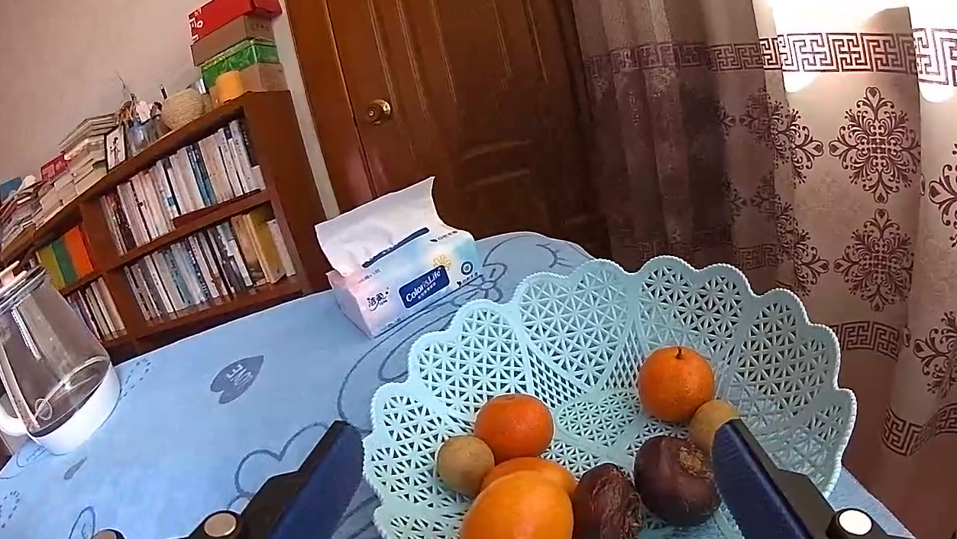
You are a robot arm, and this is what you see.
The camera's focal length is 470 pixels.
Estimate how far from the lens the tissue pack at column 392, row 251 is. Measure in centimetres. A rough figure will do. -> approximately 42cm
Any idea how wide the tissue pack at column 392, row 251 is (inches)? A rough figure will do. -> approximately 5in
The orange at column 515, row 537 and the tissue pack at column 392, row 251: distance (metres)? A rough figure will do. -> approximately 0.33m
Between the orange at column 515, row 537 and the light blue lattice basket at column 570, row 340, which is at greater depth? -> the light blue lattice basket
